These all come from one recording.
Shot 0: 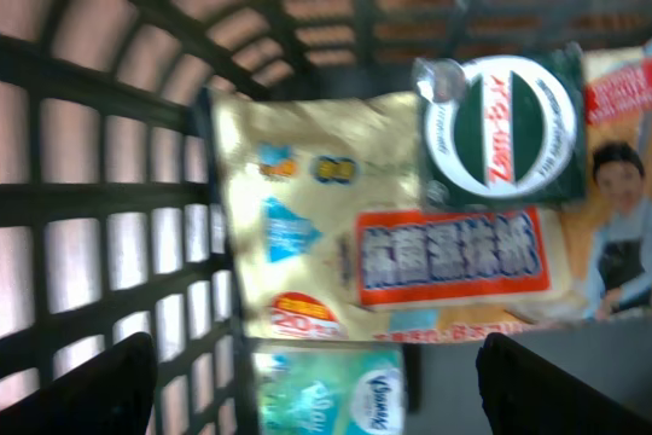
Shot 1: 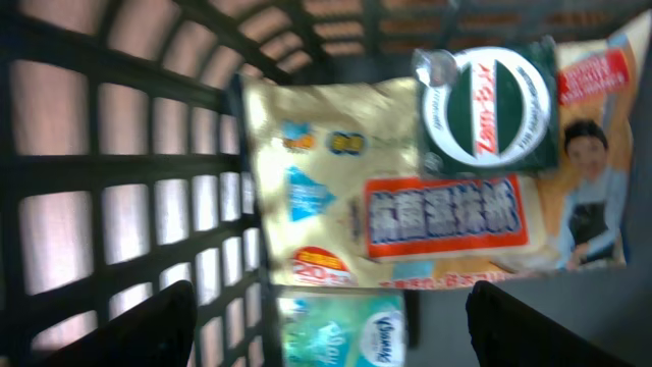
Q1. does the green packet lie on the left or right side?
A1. right

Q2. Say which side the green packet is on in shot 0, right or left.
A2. right

